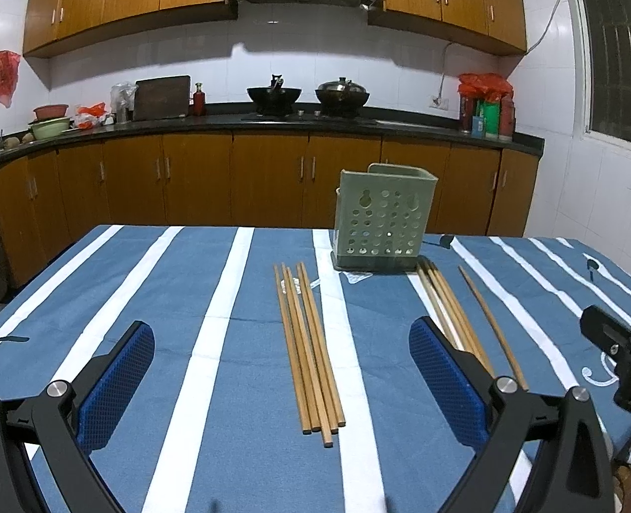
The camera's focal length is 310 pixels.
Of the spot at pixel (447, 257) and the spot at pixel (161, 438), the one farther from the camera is the spot at pixel (447, 257).
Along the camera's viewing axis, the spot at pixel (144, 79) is 1.68 meters out.
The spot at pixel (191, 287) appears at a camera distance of 0.38 meters.
